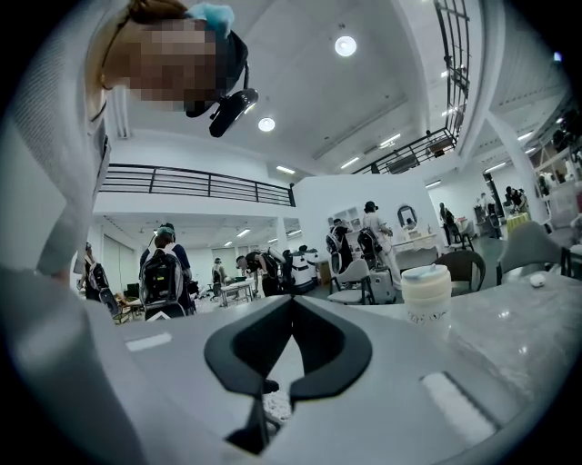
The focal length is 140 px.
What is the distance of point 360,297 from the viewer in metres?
1.200

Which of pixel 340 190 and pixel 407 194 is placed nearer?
pixel 407 194

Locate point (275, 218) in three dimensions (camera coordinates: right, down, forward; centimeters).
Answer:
(-59.4, -33.2, 451.6)

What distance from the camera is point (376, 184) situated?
3.032 metres

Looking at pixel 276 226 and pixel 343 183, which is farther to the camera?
pixel 276 226

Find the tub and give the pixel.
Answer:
(425, 294)

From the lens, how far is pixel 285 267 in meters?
3.057

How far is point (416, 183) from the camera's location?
2.458 meters

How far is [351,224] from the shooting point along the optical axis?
3.388 m

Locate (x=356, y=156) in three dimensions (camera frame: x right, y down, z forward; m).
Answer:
(3.630, -4.145, 7.005)

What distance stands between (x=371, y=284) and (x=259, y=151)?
5714 mm

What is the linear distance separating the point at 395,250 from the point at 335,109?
532.0cm

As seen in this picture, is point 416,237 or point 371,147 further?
point 371,147

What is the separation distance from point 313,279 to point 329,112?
5986 mm

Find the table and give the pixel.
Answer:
(508, 345)

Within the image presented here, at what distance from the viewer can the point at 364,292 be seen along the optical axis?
1170 mm

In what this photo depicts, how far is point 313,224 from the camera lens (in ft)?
14.118

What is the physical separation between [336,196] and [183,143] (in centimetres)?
493.4

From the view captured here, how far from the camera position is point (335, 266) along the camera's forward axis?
2628 mm
